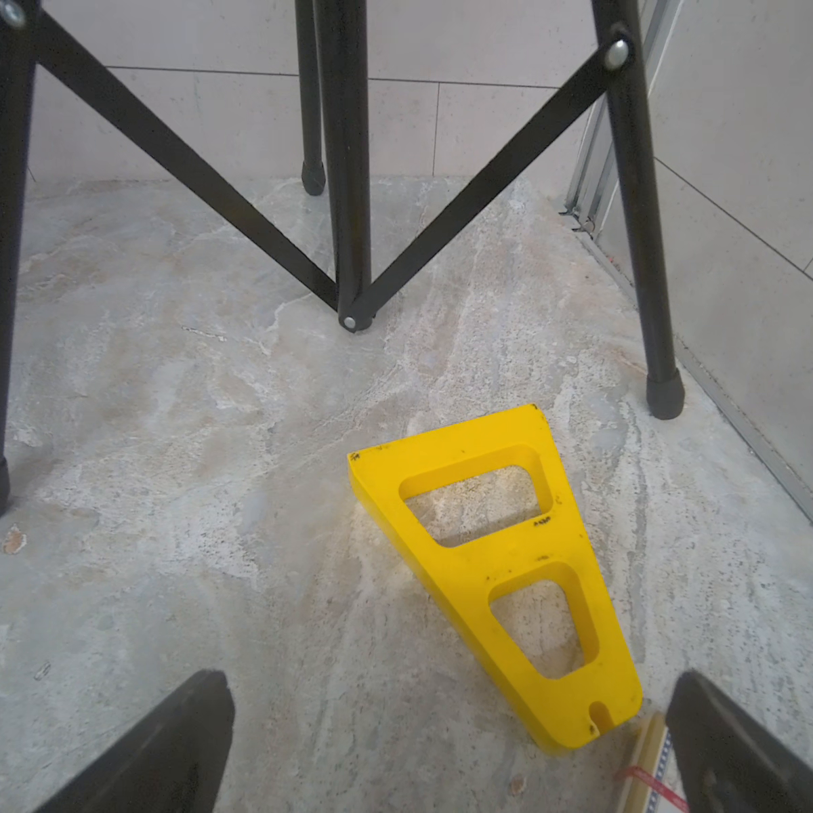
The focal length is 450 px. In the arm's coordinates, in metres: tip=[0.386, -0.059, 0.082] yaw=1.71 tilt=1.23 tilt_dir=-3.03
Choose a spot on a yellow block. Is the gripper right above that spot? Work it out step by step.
Yellow block: pixel (508, 553)
Where the gripper would land: (426, 765)
Gap right in the picture ~ 0.029 m
Gap up in the picture ~ 0.063 m
Picture right, in the arm's axes = (cos(yaw), sin(yaw)) = (cos(1.71), sin(1.71)) = (-0.139, 0.990)
Picture up, in the arm's axes = (-sin(yaw), cos(yaw)) = (-0.990, -0.139)
Move = gap right * picture right + gap up * picture up = 0.029 * (-0.139, 0.990) + 0.063 * (-0.990, -0.139) = (-0.066, 0.020) m
New position = tip + move = (0.386, -0.059) + (-0.066, 0.020) = (0.320, -0.039) m
Distance to move = sqrt((-0.066)**2 + 0.020**2) = 0.069 m
Lined up (within 0.02 m)? 0.069 >= 0.02, so no
